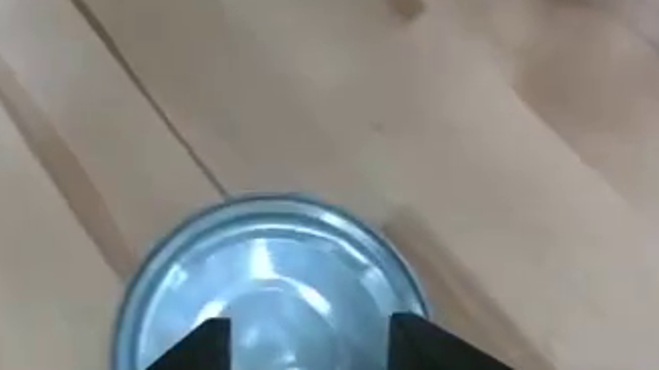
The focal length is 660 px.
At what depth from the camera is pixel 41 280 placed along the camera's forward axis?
21.1cm

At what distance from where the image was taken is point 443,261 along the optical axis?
19.5 centimetres

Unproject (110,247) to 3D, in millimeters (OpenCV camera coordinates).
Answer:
(-73, 21, 211)

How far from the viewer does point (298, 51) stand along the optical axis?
0.22 meters

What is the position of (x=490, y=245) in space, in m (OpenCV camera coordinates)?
(0.046, 0.018, 0.194)

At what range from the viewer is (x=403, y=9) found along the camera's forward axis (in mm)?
215

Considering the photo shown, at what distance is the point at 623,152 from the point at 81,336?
0.566 feet

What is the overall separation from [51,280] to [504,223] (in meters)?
0.14

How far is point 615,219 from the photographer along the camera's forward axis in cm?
19.1

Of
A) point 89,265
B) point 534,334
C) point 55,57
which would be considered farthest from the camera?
point 55,57

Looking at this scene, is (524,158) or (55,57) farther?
(55,57)

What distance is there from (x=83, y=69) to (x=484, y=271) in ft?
0.49

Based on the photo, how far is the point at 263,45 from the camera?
0.22 metres

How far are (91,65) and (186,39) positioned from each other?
3.6cm

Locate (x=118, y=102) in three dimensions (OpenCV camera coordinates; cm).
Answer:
(-7.3, -2.8, 22.3)

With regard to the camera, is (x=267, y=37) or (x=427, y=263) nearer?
(x=427, y=263)

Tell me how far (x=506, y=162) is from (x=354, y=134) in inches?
1.79

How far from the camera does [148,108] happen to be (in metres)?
0.22

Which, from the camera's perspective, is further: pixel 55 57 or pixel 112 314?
pixel 55 57

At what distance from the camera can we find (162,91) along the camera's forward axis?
222mm

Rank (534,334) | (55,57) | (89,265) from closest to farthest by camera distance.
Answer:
(534,334), (89,265), (55,57)

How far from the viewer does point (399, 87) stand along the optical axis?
0.21 metres
